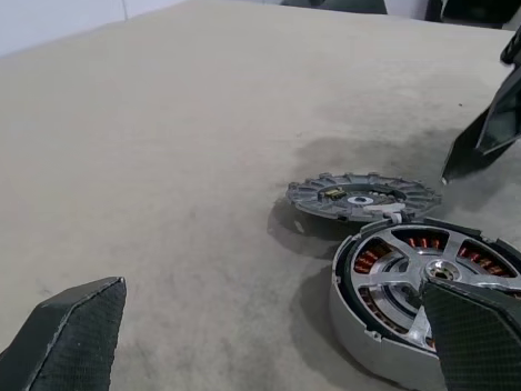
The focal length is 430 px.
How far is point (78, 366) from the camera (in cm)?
7.6
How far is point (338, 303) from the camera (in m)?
0.186
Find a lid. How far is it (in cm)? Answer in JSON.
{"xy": [368, 198], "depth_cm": 24.9}
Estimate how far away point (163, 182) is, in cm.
30.9
